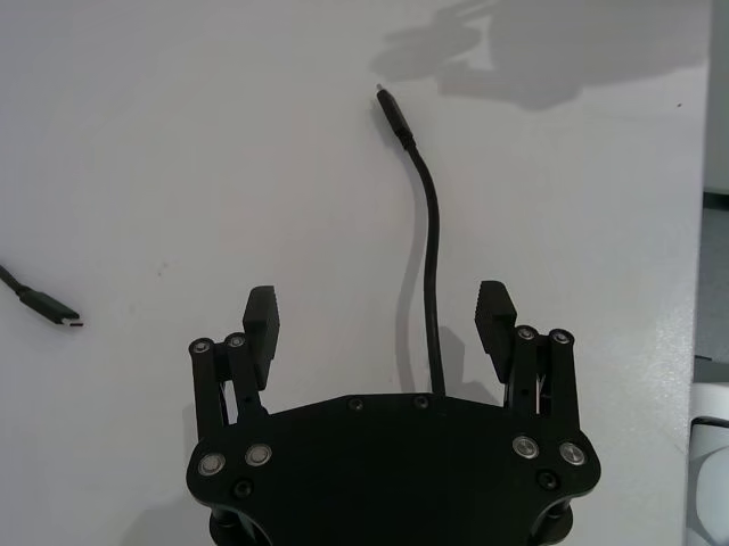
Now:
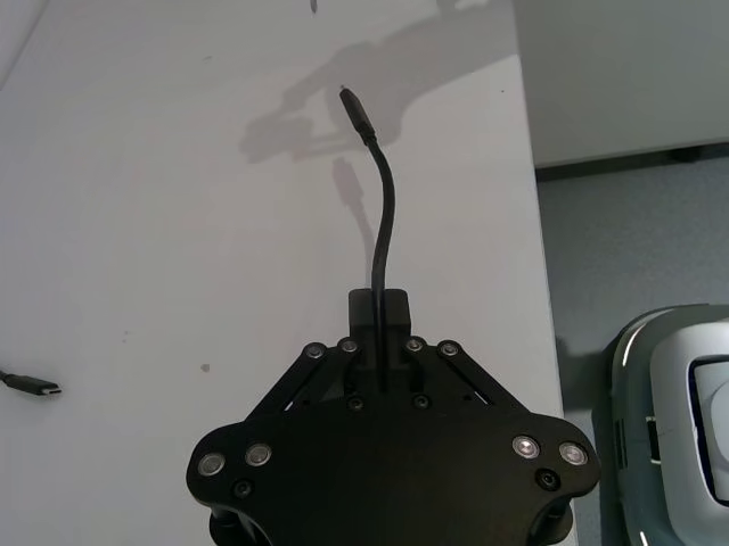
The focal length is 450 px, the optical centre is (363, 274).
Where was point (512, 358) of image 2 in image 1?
[647, 424]
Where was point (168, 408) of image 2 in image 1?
hidden
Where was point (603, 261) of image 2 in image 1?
hidden
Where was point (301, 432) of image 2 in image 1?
on the gripper
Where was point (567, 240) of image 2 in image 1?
hidden
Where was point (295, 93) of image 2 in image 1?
[429, 30]
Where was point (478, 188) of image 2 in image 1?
[636, 206]
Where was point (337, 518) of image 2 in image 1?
on the gripper
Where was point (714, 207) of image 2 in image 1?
out of view
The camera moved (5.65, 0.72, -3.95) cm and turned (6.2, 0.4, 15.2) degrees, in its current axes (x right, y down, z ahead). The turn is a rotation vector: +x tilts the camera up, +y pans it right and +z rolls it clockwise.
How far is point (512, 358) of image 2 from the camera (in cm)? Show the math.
In image 1: (647, 424)
Lens distortion: small
Without the rotation = (647, 424) rotated by (-6.2, -0.4, -15.2) degrees = (689, 395)
Disparity in x = 689 - 512 = 177 px
Pixels from centre = 689 - 363 = 326 px
Depth = (focal length * move right - pixels from centre * move ahead) / disparity = (450 * 5.65 - 326 * (-3.95)) / 177 = (2542.5 - (-1287.7)) / 177 = 3830.2 / 177 = 21.6 cm
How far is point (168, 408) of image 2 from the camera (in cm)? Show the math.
In image 1: hidden, so can't triangulate
Depth by eye ≈ 21.7 cm
